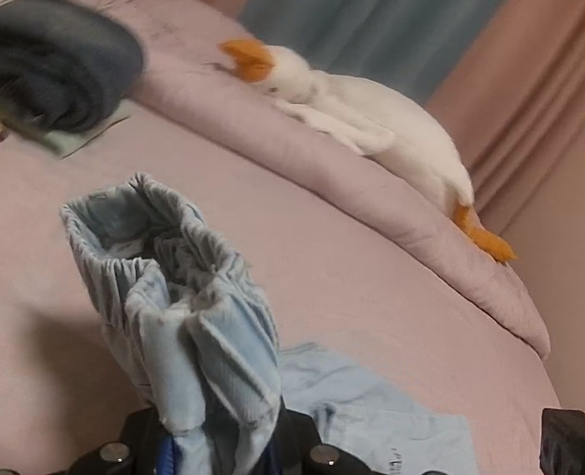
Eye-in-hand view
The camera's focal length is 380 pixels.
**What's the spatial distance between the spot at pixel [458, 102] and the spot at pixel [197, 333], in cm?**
158.8 cm

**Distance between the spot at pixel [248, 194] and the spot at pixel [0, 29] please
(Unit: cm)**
37.4 cm

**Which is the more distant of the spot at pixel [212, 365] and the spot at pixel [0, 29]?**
the spot at pixel [0, 29]

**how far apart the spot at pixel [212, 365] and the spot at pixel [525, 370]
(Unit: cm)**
90.2 cm

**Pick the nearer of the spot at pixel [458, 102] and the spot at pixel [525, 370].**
the spot at pixel [525, 370]

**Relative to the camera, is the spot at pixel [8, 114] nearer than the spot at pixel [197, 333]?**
nope

